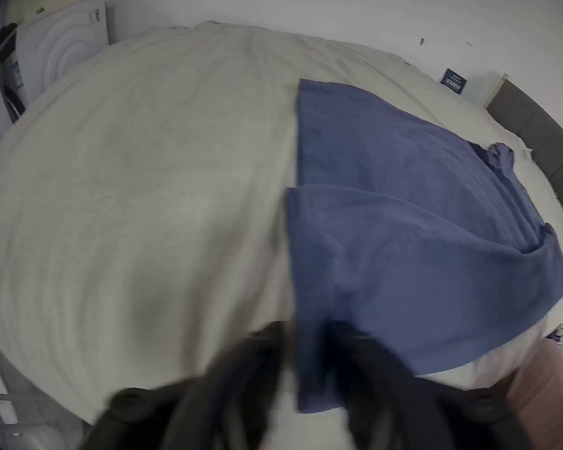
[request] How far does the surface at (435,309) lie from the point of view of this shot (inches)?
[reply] 5.2
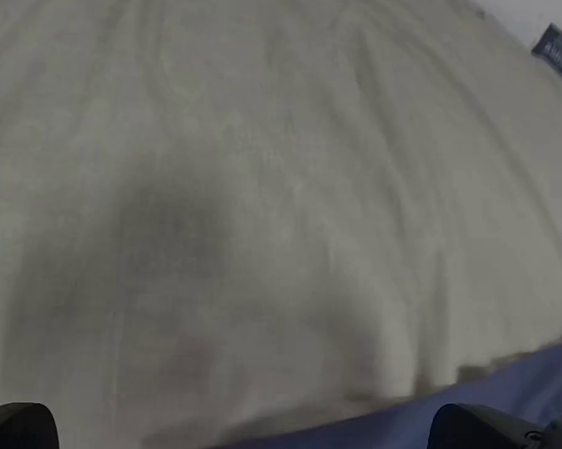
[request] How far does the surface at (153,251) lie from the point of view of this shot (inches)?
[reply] 5.5
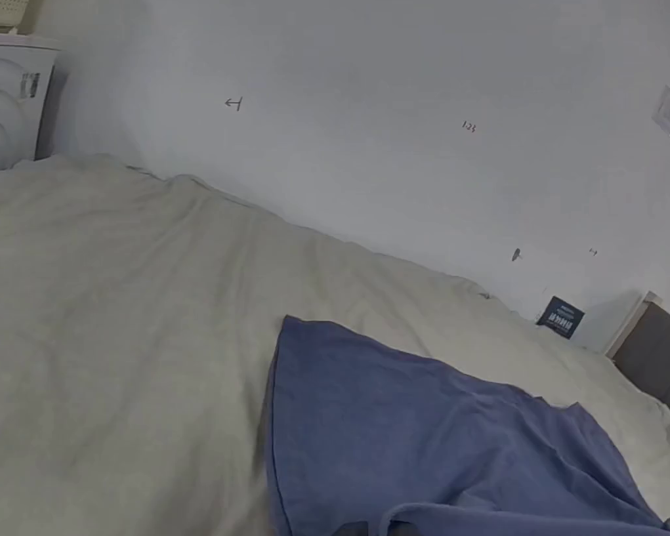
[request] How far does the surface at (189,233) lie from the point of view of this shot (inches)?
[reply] 26.2
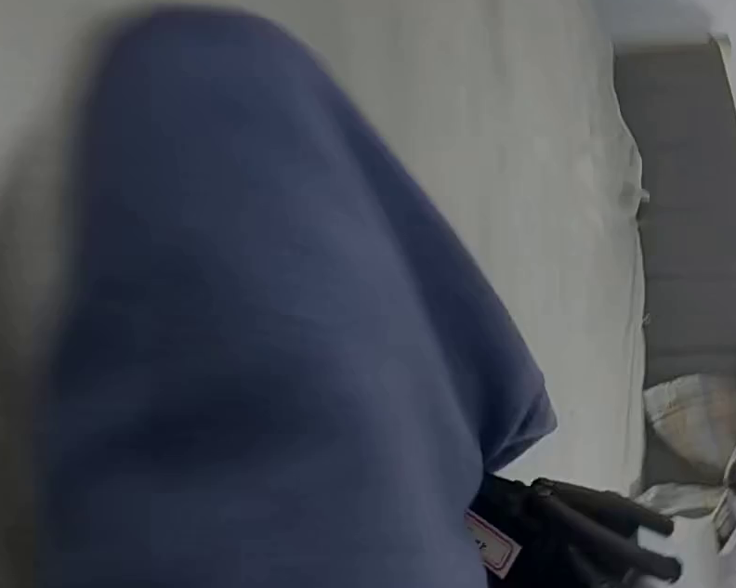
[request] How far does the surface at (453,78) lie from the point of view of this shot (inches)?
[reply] 7.7
